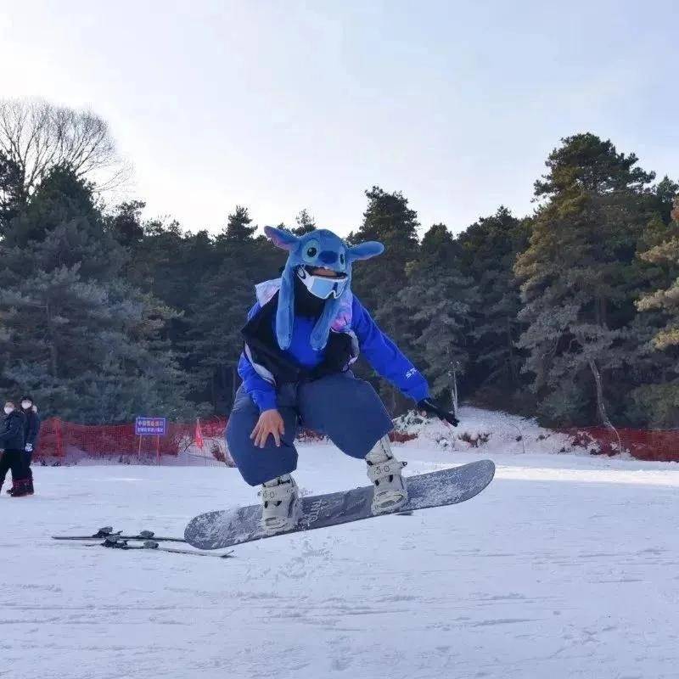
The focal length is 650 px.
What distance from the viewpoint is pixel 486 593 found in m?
5.01

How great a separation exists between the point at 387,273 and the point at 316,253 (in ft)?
110

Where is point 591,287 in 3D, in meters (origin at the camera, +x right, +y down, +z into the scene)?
(11.60, -2.41, 29.83)

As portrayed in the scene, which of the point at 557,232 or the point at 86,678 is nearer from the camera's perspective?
the point at 86,678

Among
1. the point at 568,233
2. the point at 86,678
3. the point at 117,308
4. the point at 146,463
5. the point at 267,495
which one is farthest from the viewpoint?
the point at 568,233

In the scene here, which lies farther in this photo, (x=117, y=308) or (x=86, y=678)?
(x=117, y=308)

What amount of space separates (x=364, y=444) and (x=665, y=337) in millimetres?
22699

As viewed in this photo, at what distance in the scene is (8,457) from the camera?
10.4 meters

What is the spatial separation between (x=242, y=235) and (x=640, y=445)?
28605mm

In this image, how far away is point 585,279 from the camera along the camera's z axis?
2895 cm

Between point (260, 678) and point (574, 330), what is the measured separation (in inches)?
1115

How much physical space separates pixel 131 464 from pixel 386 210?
23617mm

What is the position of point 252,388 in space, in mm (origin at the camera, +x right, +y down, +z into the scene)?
(-512, 287, 3805)

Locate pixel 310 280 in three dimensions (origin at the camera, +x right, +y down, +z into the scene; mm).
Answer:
(-168, -338, 3705)

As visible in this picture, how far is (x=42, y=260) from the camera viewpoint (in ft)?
72.4

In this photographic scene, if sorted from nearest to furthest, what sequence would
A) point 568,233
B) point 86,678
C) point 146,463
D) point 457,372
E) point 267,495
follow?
point 86,678
point 267,495
point 146,463
point 568,233
point 457,372

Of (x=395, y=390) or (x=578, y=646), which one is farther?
(x=395, y=390)

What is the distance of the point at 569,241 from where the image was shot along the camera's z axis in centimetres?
2927

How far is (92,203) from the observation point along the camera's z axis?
25.3 m

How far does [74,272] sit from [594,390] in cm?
2367

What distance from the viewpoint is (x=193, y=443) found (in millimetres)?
20359

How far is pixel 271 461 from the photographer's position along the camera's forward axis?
3.86m

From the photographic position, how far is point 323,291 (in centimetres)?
372
